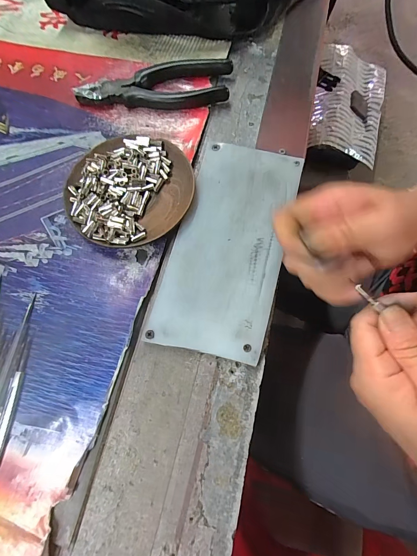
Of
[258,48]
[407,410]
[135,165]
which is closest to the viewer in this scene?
[407,410]

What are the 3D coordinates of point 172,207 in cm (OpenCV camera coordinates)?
(-3.3, -6.5, 27.5)

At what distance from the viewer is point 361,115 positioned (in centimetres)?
101.0

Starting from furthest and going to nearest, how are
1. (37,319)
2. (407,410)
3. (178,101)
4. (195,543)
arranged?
(178,101), (37,319), (195,543), (407,410)

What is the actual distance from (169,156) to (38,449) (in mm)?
266

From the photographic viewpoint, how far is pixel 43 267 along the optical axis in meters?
0.27

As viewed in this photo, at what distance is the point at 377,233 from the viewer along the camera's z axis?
20.7cm

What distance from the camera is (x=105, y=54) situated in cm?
35.0

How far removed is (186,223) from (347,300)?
0.15m

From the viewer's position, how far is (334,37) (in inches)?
51.02

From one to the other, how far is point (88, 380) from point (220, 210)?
0.591 feet

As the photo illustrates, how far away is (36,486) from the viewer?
8.34 inches

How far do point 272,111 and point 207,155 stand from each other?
9.0cm

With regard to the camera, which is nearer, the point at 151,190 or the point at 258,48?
the point at 151,190

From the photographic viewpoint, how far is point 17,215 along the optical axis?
285 millimetres

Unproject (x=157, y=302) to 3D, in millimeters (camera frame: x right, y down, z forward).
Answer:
(-42, 20, 250)

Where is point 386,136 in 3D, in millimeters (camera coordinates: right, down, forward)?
(628, -501, 1063)

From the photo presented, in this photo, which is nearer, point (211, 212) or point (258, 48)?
point (211, 212)

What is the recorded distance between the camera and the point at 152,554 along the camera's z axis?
0.655 feet

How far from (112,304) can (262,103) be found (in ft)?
0.85

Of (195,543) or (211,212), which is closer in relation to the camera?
(195,543)

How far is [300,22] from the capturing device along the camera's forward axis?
348mm

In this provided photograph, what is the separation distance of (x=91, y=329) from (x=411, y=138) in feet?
4.15
